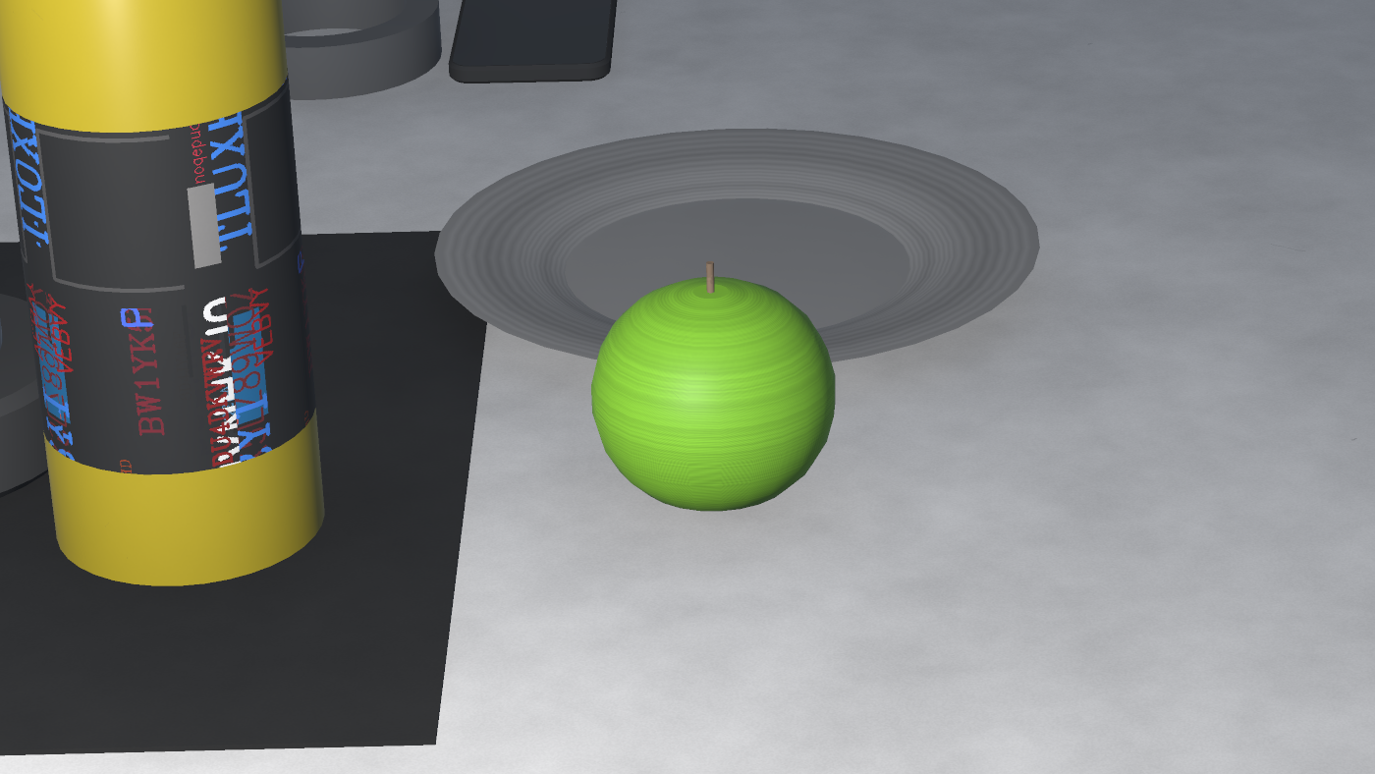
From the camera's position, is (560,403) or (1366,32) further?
(1366,32)

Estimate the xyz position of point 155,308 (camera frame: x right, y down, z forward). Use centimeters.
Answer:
(-16.3, -2.4, 104.7)

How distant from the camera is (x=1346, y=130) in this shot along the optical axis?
4.640 feet

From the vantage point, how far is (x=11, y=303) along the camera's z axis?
3.953 ft

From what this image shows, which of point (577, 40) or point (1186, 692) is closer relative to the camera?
point (1186, 692)

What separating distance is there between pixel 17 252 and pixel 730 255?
0.279 m

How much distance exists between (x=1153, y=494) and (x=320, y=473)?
275mm

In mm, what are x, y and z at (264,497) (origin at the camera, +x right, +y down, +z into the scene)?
(-135, 35, 1088)

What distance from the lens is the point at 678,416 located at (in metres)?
1.086

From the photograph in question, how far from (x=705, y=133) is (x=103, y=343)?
39.3 cm

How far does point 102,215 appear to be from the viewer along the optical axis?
1.034 meters

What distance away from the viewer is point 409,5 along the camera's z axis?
1513 mm

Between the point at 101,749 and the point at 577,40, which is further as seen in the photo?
the point at 577,40

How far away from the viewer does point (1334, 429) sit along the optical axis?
3.835ft

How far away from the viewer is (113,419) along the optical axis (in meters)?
1.065

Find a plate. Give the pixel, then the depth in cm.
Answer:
[752,214], 133.7 cm

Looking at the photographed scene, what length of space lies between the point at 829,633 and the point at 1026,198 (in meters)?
0.351

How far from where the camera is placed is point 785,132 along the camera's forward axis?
4.546 feet
